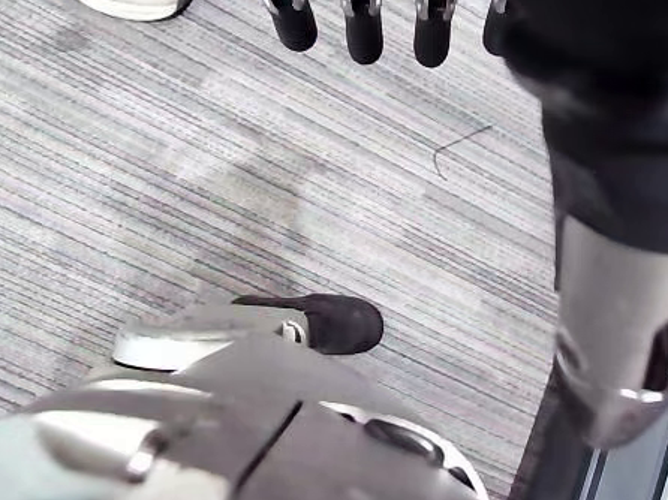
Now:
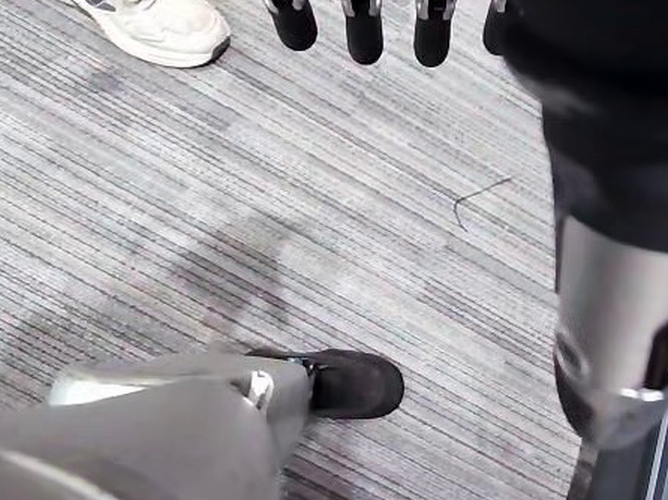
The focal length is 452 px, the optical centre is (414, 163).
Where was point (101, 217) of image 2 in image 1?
[83, 178]
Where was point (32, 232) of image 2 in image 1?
[19, 195]
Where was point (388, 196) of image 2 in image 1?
[367, 148]
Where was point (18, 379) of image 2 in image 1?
[24, 329]
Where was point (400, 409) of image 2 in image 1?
[381, 345]
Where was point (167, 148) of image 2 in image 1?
[141, 107]
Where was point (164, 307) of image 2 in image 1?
[152, 260]
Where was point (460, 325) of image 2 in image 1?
[438, 268]
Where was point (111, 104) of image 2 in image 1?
[81, 63]
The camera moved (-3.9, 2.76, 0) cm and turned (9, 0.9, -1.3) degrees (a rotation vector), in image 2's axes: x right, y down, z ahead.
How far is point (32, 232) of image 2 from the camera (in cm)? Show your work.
Match in image 1: (19, 195)
Lens distortion: small
Corrected for the turn = (19, 195) rotated by (-9, -0.9, 1.3) degrees = (-4, 259)
Disparity in x = -4 - 32 = -36 px
Pixels from centre = -4 - 414 = -418 px
Depth = (focal length * move right - pixels from centre * move ahead) / disparity = (452 * (-3.9) - (-418) * 0) / (-36) = (-1762.8 - 0) / (-36) = -1762.8 / (-36) = 49.0 cm
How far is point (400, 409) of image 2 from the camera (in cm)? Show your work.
Match in image 1: (381, 345)
Lens distortion: small
Corrected for the turn = (381, 345) rotated by (-9, -0.9, 1.3) degrees = (366, 433)
Disparity in x = 366 - 400 = -34 px
Pixels from centre = 366 - 414 = -48 px
Depth = (focal length * move right - pixels from centre * move ahead) / disparity = (452 * (-3.9) - (-48) * 0) / (-34) = (-1762.8 - 0) / (-34) = -1762.8 / (-34) = 51.8 cm
